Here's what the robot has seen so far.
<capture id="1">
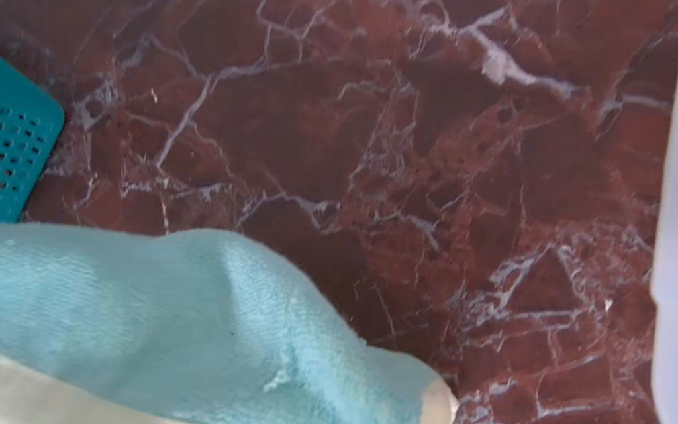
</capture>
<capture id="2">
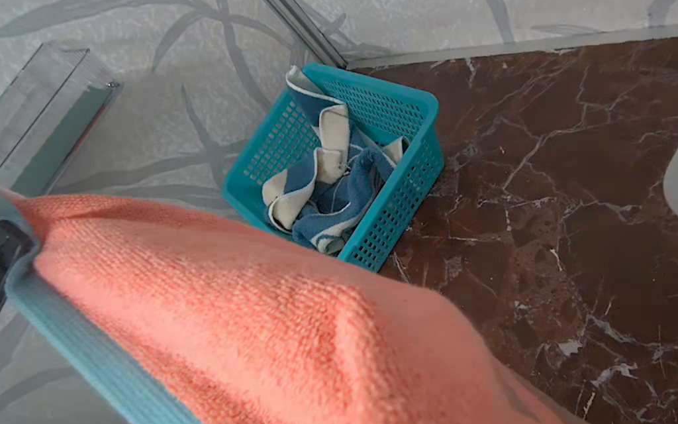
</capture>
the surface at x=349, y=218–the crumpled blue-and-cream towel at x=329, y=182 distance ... 14.8 centimeters
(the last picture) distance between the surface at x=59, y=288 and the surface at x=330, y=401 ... 14.0 centimeters
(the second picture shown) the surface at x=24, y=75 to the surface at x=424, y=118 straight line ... 52.5 centimeters
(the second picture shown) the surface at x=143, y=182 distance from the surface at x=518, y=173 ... 58.2 centimeters
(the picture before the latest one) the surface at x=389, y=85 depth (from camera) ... 32.9 centimeters
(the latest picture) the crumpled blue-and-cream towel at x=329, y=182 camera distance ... 70.7 centimeters
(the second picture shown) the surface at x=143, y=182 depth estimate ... 76.7 centimeters
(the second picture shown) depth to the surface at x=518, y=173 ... 54.6 centimeters
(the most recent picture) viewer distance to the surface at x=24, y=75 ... 64.3 centimeters
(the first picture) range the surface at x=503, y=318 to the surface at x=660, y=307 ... 11.9 centimeters
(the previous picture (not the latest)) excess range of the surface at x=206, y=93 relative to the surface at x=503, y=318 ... 10.2 centimeters
